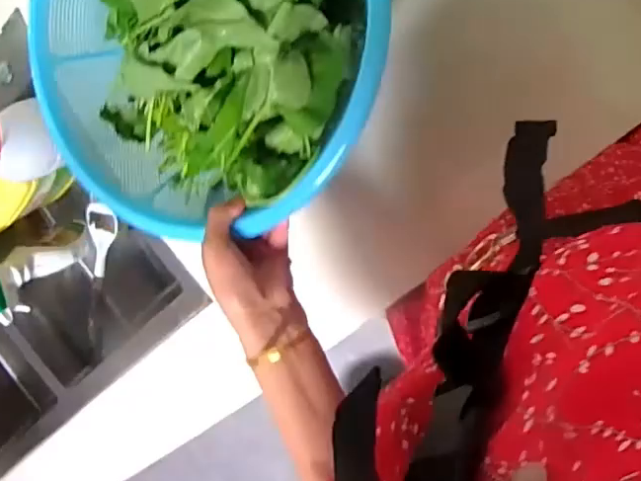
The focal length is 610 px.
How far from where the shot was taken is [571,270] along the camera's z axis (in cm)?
23.2

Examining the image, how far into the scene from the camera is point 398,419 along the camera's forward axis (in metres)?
0.275

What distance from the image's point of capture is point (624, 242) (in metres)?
0.225

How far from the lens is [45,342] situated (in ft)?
3.276

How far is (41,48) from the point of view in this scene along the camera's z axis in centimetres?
49.3

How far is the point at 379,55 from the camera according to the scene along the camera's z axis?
15.20 inches

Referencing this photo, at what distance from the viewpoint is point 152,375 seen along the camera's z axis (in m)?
0.733
